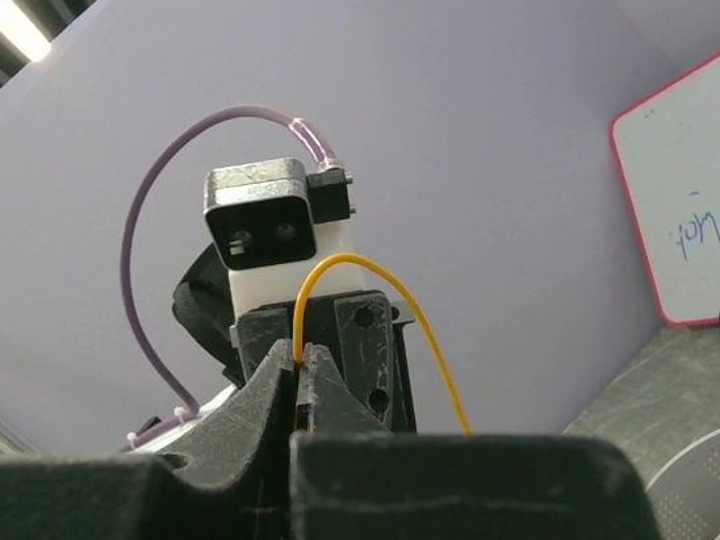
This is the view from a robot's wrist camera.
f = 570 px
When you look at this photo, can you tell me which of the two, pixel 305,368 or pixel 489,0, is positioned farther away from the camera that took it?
pixel 489,0
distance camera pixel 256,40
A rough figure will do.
approximately 76 cm
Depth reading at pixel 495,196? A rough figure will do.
approximately 82 cm
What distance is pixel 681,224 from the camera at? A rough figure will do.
approximately 75 cm
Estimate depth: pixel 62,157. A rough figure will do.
approximately 74 cm
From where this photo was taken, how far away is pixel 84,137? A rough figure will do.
approximately 74 cm
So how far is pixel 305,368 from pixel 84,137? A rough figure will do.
approximately 74 cm
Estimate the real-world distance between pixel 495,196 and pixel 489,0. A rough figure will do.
approximately 27 cm
